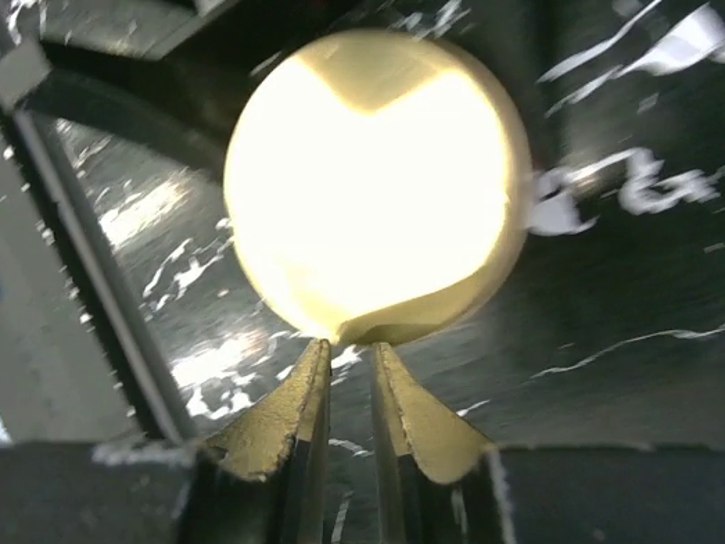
How far from the camera would you say the spot at (68, 201) is? Round it.
Answer: 11 in.
Range to the spot at (632, 147)? Round it.
Answer: 7 in.
Camera-to-spot at (545, 372) range? Round it.
Answer: 8 in.
If you measured from the camera, would the spot at (241, 194) or the spot at (21, 421) be closer?
Answer: The spot at (241, 194).
How much depth separates the spot at (262, 260) from the spot at (356, 28)? Round it.
Answer: 2 in.
Could you work out the distance between the spot at (545, 372) and the spot at (68, 201)? Round it.
Answer: 10 in.
